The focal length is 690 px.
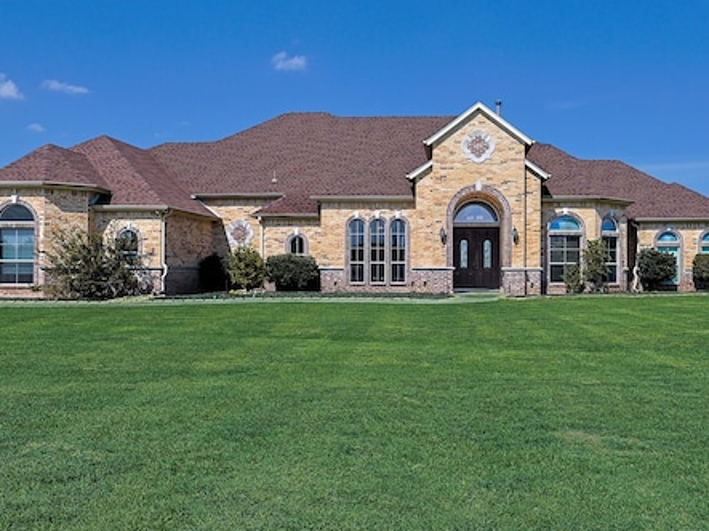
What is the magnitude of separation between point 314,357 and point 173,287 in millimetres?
19418

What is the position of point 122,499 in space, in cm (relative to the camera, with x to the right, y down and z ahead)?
(-152, 153, 457)

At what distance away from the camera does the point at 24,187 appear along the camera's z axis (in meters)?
26.5

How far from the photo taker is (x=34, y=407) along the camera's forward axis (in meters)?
7.16

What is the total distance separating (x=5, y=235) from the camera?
2688 cm

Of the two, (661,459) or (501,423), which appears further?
(501,423)

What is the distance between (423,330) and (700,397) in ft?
22.5

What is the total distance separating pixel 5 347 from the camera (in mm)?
11315

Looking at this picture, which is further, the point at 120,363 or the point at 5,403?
the point at 120,363

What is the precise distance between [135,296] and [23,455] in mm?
21862

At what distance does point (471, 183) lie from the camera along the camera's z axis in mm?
27480

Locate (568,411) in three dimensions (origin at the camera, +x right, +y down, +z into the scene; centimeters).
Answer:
(214, 146, 691)

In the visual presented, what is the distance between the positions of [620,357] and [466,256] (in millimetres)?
21862

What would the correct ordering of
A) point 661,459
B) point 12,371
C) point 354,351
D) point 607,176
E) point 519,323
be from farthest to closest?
1. point 607,176
2. point 519,323
3. point 354,351
4. point 12,371
5. point 661,459

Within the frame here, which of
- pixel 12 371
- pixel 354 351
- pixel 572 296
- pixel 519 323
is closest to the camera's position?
pixel 12 371

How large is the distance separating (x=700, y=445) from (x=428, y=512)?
2.76 meters

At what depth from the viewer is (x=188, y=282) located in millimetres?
29927

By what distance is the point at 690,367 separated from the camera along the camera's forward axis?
943cm

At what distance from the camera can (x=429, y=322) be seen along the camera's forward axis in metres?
15.6

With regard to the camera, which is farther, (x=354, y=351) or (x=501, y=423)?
(x=354, y=351)

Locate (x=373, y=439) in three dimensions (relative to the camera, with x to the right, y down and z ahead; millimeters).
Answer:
(165, 1479, 5928)

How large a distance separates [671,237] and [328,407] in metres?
28.6

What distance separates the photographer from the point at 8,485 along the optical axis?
15.9 ft
